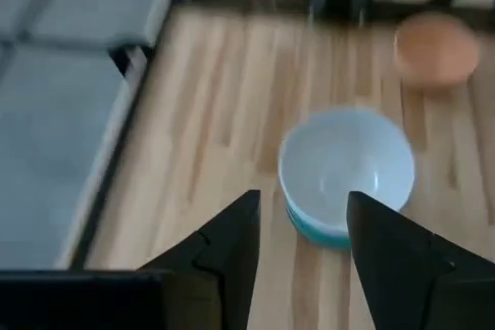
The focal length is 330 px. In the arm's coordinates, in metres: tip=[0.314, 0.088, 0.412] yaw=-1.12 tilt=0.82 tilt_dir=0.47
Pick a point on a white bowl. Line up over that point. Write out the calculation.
White bowl: at (346, 153)
Going straight down, the gripper lands at: (294, 294)
Offset right in the picture ≈ 0.069 m
Offset up in the picture ≈ 0.161 m
Picture right, in the arm's axes = (cos(yaw), sin(yaw)) = (cos(-1.12), sin(-1.12)) = (0.436, -0.900)
Picture up, in the arm's axes = (-sin(yaw), cos(yaw)) = (0.900, 0.436)
Move = offset right × picture right + offset up × picture up = 0.069 × (0.436, -0.900) + 0.161 × (0.900, 0.436) = (0.175, 0.008) m
New position = tip + move = (0.314, 0.088) + (0.175, 0.008) = (0.489, 0.096) m
Length of the move = √(0.175² + 0.008²) = 0.175 m
Lined up already (within 0.02 m)? 0.175 ≥ 0.02, so no
